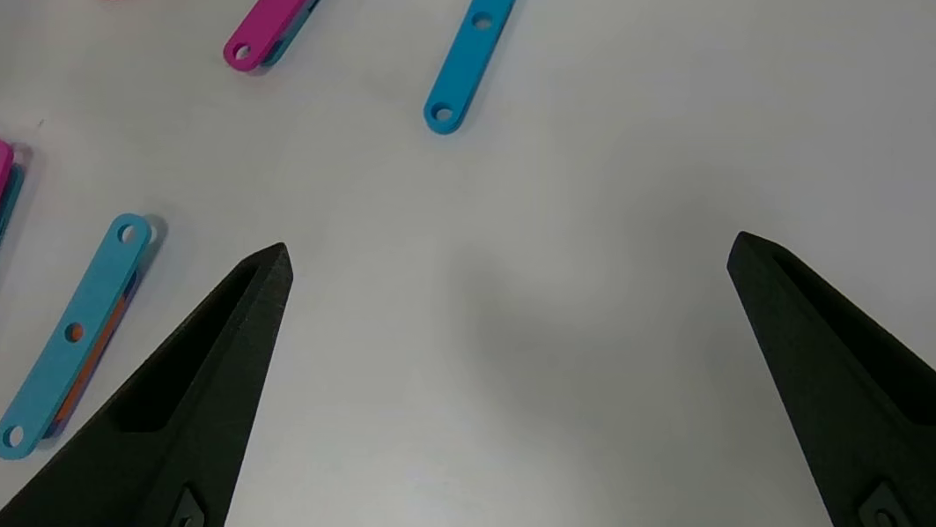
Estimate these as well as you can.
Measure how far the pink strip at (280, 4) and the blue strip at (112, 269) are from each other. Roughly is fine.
0.15 m
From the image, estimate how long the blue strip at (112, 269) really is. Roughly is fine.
0.12 m
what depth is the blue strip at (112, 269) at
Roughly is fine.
0.26 m
